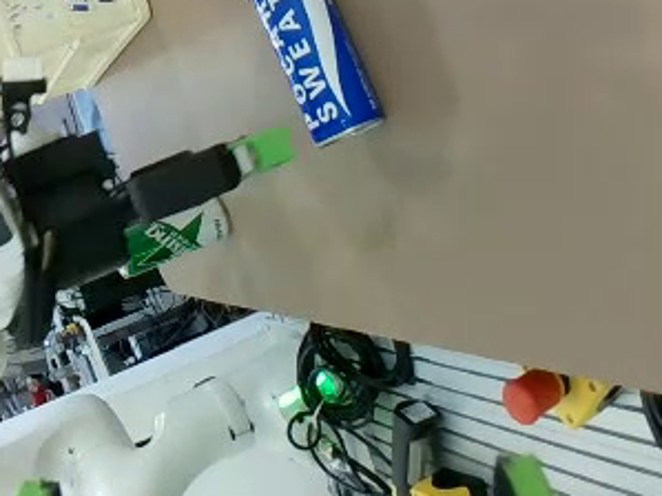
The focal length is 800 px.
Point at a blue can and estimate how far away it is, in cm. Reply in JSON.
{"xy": [313, 52], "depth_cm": 51.2}
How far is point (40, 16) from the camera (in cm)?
80.0
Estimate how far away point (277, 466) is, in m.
1.82
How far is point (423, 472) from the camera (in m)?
0.88
